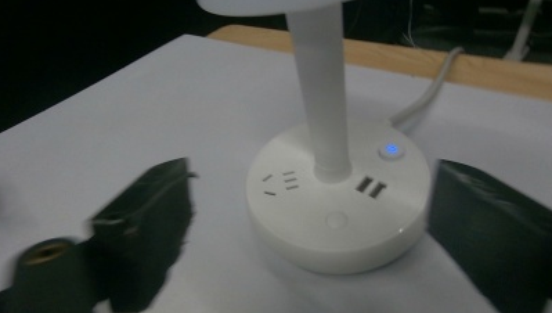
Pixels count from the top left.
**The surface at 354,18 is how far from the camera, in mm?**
The surface at 354,18 sits about 1432 millimeters away.

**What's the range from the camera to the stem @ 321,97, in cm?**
The depth is 14.7 centimeters.

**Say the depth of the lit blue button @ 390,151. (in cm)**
The depth is 19.2 centimeters.

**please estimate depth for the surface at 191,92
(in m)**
Roughly 0.367 meters.

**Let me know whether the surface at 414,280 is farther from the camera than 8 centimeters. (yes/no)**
yes

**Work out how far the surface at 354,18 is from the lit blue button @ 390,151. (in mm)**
About 1434 millimeters, straight-line.

